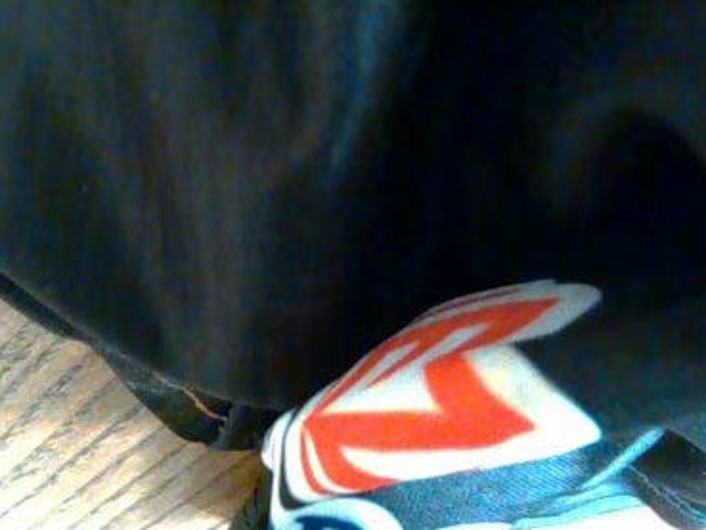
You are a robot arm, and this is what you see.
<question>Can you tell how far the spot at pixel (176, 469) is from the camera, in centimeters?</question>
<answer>The z-distance from the camera to the spot at pixel (176, 469) is 11.0 centimeters.</answer>
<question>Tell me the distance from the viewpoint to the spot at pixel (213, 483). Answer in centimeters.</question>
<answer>The camera is separated from the spot at pixel (213, 483) by 11.3 centimeters.</answer>
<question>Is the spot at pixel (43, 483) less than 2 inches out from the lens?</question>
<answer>no</answer>
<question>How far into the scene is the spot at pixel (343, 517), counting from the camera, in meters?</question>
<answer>Looking through the camera, the spot at pixel (343, 517) is about 0.068 meters away.</answer>
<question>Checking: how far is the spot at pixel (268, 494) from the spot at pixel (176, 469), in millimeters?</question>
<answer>From the spot at pixel (268, 494) to the spot at pixel (176, 469) it is 42 millimeters.</answer>
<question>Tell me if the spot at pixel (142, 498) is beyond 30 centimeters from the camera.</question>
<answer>no</answer>
